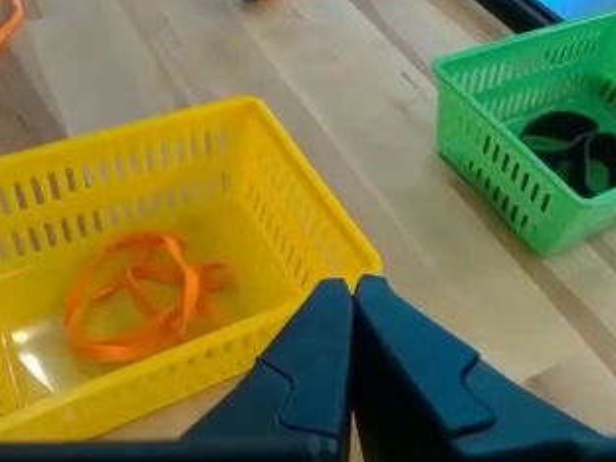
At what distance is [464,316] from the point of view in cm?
30.0

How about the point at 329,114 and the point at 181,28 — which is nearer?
the point at 329,114

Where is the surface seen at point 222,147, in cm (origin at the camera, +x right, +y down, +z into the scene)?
(-4.0, -3.9, 30.0)

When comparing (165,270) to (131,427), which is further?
(165,270)

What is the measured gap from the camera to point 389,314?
0.087 m

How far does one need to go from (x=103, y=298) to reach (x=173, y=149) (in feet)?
0.236

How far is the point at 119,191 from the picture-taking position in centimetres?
28.7

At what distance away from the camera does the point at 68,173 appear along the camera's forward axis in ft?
0.881

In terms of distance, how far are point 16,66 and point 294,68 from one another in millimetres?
169

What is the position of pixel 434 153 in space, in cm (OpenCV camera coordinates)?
(7.3, -4.5, 36.9)

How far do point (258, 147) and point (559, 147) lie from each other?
0.612ft

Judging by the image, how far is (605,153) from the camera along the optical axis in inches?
14.13

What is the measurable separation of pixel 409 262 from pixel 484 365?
24.4cm

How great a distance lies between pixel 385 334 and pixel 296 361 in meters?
0.014

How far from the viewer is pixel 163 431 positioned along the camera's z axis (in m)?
0.249

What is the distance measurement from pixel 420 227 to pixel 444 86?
0.073 m

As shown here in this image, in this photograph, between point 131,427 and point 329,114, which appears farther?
point 329,114

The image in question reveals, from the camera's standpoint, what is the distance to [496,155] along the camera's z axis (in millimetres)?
321

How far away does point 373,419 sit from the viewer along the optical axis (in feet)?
0.282

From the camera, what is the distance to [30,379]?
0.830ft

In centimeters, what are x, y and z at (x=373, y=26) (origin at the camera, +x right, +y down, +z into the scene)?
(4.6, -14.4, 44.9)

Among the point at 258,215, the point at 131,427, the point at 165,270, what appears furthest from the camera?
the point at 258,215

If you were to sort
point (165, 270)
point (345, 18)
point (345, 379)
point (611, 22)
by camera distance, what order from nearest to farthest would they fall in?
point (345, 379), point (165, 270), point (611, 22), point (345, 18)
